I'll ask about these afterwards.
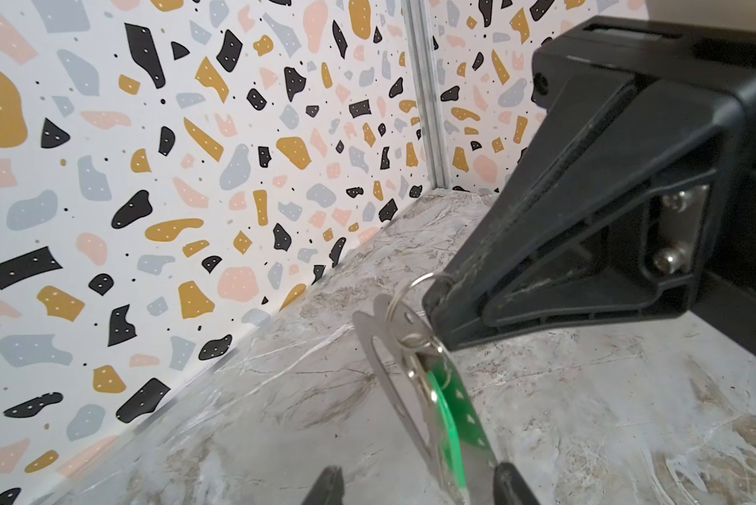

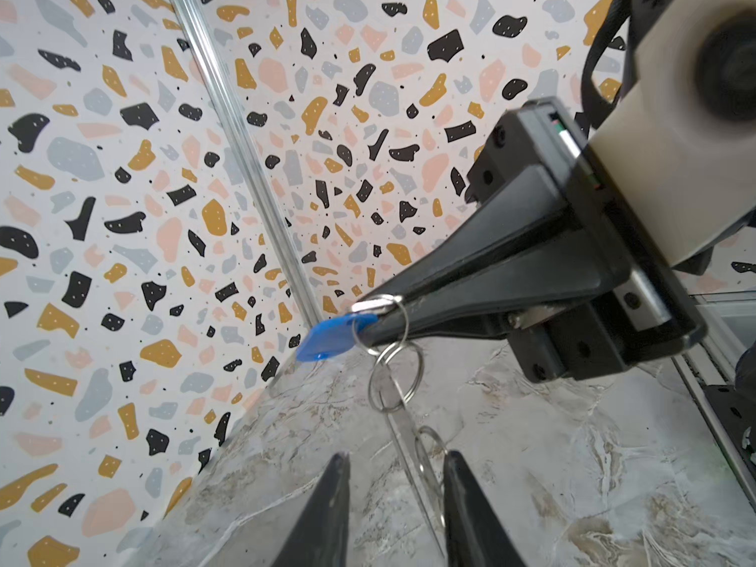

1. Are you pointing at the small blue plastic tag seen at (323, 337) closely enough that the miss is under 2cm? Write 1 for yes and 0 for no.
0
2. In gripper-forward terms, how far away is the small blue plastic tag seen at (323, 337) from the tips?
About 3.4cm.
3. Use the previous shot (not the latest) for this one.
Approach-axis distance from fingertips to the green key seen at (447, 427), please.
Approximately 1.8cm.
